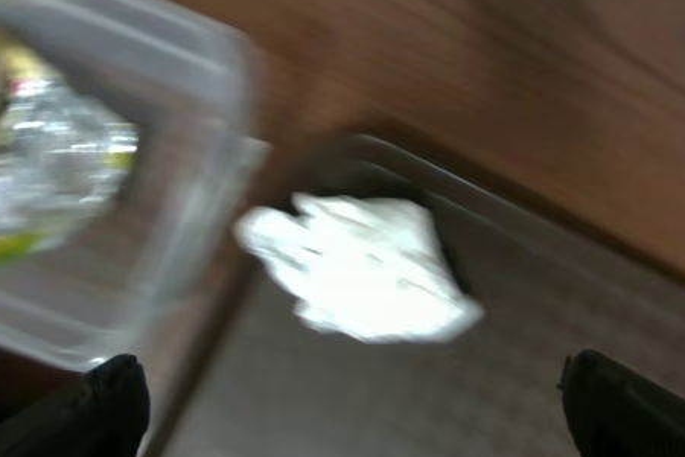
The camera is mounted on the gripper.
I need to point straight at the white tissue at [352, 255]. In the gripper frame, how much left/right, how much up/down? 0.1 cm right; 5.4 cm down
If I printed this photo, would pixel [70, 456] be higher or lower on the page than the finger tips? Lower
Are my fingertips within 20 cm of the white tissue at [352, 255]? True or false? True
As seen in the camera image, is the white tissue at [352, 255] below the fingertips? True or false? False
